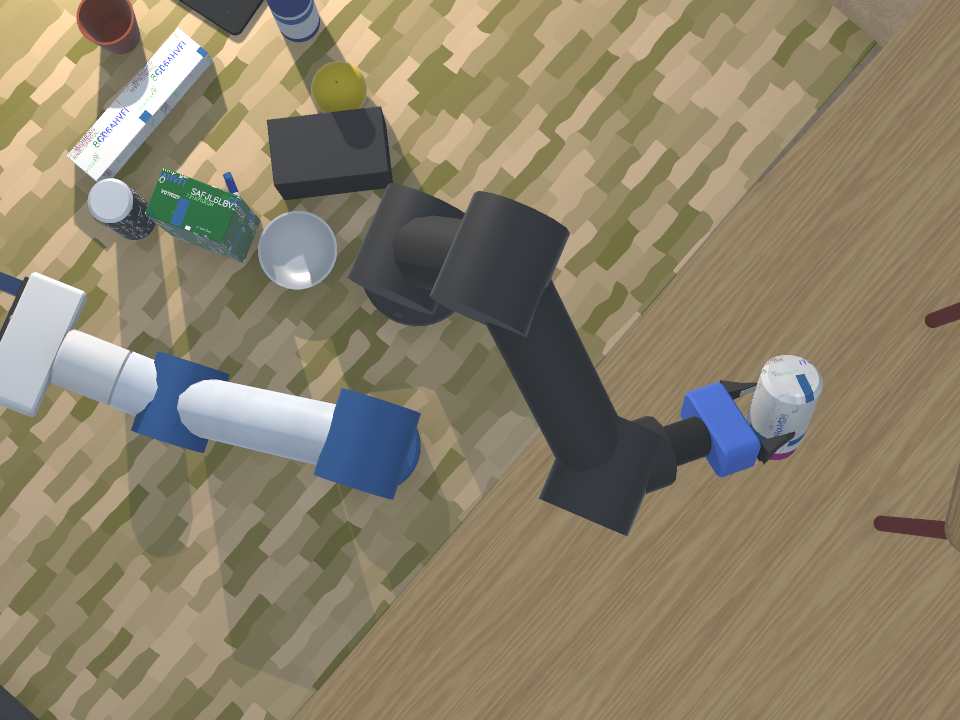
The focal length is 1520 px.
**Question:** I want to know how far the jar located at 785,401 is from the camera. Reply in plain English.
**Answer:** It's 168 cm away.

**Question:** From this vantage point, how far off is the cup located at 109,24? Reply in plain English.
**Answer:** The depth is 192 cm.

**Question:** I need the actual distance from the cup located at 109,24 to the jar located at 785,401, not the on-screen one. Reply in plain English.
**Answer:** My estimate is 96 cm.

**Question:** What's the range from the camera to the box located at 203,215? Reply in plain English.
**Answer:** I'd say 174 cm.

